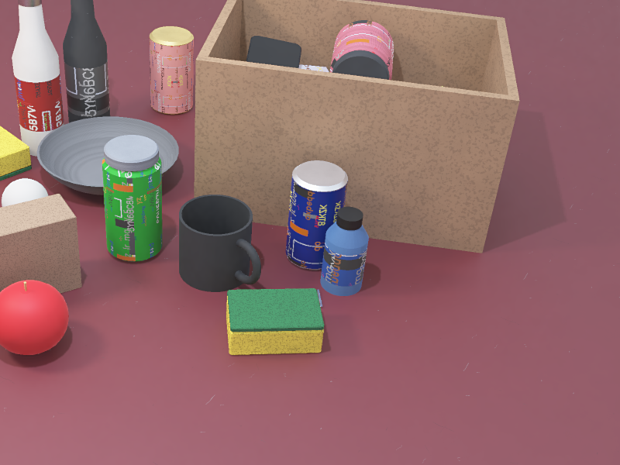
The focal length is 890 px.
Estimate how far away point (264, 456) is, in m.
0.850
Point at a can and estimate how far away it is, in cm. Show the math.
Location: (171, 70)
Opposite edges: (171, 26), (171, 115)
Span in pixels = 115 - 26 = 89 px
Actual span ~ 13.3 cm
Depth = focal length * actual span / span in pixels = 890 * 13.3 / 89 = 133.0 cm
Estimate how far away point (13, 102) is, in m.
1.375
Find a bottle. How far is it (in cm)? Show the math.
Location: (36, 77)
Opposite edges: (14, 79), (59, 75)
Span in pixels = sqrt((59 - 14)**2 + (79 - 75)**2) = 45 px
Actual span ~ 5.8 cm
Depth = focal length * actual span / span in pixels = 890 * 5.8 / 45 = 114.7 cm
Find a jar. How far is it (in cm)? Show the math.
Location: (132, 198)
Opposite edges: (131, 135), (133, 261)
Span in pixels = sqrt((133 - 131)**2 + (261 - 135)**2) = 126 px
Actual span ~ 15.2 cm
Depth = focal length * actual span / span in pixels = 890 * 15.2 / 126 = 107.4 cm
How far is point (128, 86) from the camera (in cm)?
145.2
